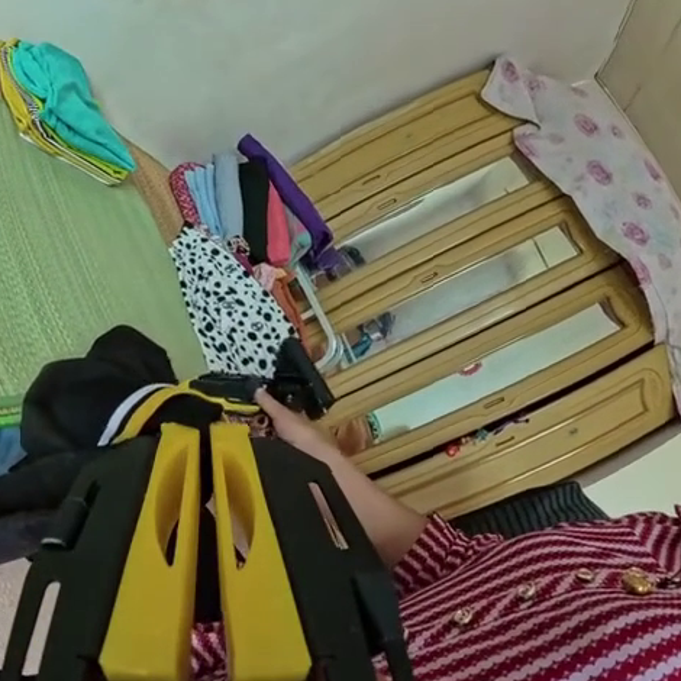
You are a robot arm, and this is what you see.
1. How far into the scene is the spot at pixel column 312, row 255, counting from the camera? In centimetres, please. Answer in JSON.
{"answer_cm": 199.6}
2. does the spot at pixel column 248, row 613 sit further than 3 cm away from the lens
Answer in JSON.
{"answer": true}
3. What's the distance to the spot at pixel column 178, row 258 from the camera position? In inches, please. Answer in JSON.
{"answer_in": 49.9}
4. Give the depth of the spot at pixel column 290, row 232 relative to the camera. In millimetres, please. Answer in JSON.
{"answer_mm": 1824}
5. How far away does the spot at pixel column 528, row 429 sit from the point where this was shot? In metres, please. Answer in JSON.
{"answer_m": 1.956}
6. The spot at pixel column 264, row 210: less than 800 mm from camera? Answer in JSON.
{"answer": false}
